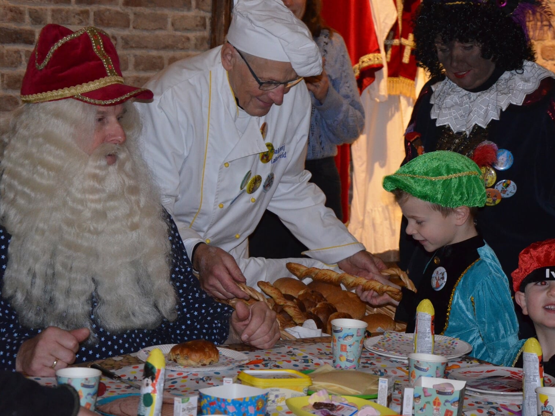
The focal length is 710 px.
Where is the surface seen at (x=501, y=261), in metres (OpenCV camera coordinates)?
(0.92, 0.22, 2.89)

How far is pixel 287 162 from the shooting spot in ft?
10.1

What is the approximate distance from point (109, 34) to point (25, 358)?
2.68m

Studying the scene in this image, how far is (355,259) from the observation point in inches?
116

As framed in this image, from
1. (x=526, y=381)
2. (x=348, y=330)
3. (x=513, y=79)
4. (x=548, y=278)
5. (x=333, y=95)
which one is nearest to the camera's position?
(x=526, y=381)

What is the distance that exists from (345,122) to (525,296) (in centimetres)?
197

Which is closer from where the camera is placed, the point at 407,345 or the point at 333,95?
the point at 407,345

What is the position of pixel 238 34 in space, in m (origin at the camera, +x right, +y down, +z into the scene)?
(-0.15, -0.65, 2.69)

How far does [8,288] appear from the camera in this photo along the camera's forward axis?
6.86ft

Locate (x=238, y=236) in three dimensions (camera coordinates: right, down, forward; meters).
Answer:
(-0.16, 0.12, 3.04)

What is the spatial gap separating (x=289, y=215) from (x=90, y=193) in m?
1.14

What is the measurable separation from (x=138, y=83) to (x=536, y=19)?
2.26 m

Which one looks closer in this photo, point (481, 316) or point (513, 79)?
point (481, 316)

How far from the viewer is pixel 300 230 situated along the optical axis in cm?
313

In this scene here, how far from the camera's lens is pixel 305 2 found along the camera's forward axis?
3.80 m

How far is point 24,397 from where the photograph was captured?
3.84ft

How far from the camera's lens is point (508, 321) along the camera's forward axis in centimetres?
233

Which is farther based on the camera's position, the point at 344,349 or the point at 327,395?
the point at 344,349

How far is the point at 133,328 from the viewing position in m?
2.21

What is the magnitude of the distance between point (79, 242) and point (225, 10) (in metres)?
2.39

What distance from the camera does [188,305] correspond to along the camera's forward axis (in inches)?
92.7

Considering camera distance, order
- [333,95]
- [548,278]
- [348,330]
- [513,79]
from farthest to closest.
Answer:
[333,95], [513,79], [548,278], [348,330]

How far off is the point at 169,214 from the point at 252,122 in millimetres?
586
